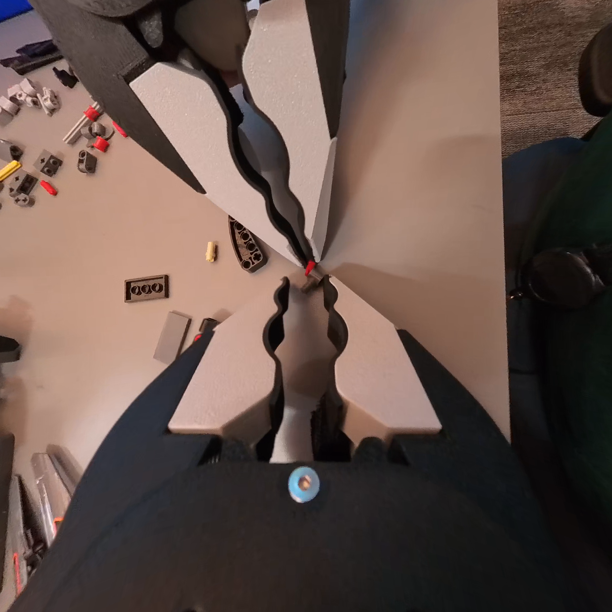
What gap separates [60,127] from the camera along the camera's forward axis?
0.682ft

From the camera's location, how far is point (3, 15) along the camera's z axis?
0.230 m

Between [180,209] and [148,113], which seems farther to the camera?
[180,209]

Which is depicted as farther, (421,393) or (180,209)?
(180,209)

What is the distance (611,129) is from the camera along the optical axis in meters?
0.130

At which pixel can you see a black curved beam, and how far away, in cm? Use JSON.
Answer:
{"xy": [246, 246], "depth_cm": 15.8}

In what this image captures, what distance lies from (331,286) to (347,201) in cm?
6.7

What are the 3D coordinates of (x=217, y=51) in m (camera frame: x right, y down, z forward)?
(-0.034, -0.098, 0.099)

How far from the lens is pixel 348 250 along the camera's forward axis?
0.505 ft

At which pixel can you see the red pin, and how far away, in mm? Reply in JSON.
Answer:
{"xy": [310, 266], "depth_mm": 151}

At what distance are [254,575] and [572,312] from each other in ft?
0.538

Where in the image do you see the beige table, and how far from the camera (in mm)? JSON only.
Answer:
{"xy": [414, 198], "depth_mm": 150}

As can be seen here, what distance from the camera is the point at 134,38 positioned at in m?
0.080

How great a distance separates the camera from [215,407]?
6.7cm

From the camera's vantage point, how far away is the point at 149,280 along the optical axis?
0.578 feet

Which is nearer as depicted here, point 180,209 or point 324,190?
point 324,190

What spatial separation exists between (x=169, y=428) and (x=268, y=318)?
49 mm

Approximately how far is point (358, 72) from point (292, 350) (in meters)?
0.181

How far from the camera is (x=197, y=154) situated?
0.102 m

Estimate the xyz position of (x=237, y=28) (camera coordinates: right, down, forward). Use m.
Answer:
(-0.025, -0.102, 0.094)
